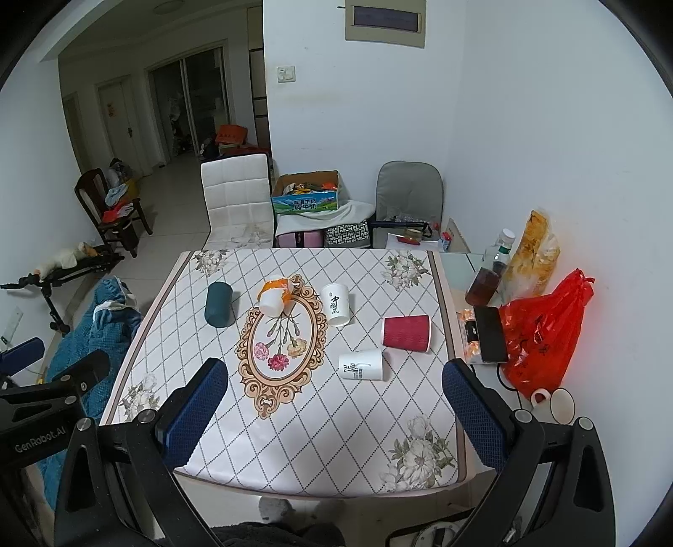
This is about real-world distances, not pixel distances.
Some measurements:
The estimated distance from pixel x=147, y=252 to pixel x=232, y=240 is one hundred forty-six centimetres.
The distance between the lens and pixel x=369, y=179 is one hundred forty-two centimetres.
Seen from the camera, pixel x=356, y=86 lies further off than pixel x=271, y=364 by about forty-five centimetres.
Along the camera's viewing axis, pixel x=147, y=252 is two hundred ten centimetres out.
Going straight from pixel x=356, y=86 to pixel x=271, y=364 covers one hundred thirty centimetres.
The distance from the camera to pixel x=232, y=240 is one hundred forty centimetres.
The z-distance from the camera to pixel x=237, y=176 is one hundred thirty centimetres.
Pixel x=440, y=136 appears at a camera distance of one hundred seventeen centimetres.
